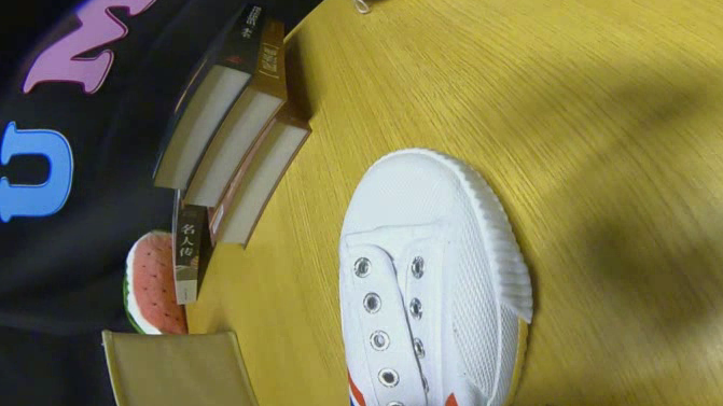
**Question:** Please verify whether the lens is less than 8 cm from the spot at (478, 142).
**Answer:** no

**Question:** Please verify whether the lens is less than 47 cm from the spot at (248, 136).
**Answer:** yes

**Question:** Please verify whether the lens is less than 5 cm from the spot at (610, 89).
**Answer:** no

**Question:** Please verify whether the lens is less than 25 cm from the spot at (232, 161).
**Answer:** no

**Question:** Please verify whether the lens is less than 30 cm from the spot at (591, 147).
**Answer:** yes

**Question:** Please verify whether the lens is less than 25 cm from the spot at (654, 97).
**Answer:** yes

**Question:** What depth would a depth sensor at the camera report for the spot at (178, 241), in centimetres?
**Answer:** 45.5 cm

